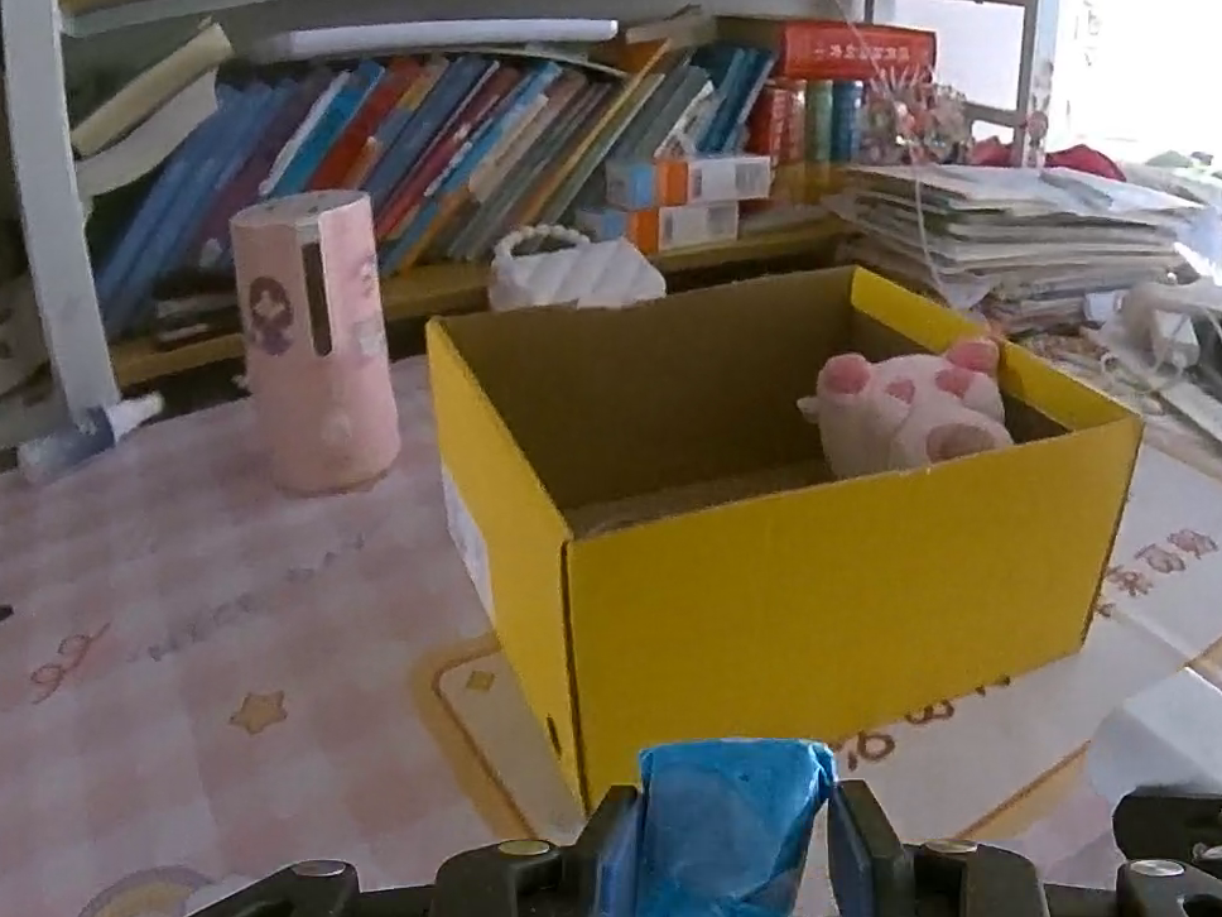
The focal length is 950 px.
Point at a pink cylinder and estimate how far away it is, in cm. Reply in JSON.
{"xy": [321, 346], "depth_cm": 47.1}
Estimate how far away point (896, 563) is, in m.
0.332
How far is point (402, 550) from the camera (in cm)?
47.3
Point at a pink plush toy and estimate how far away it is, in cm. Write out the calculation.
Pixel: (908, 416)
Edge pixels: (811, 422), (1000, 391)
Apparent span = sqrt((1000 - 811)^2 + (422 - 391)^2) = 192 px
True span ≈ 8.6 cm
Distance from the camera = focal length * true span / apparent span = 950 * 8.6 / 192 = 42.6 cm
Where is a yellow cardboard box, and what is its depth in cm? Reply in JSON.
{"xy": [819, 580], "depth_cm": 31.8}
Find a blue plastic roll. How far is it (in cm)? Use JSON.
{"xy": [725, 864], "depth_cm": 13.7}
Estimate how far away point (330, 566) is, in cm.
45.8
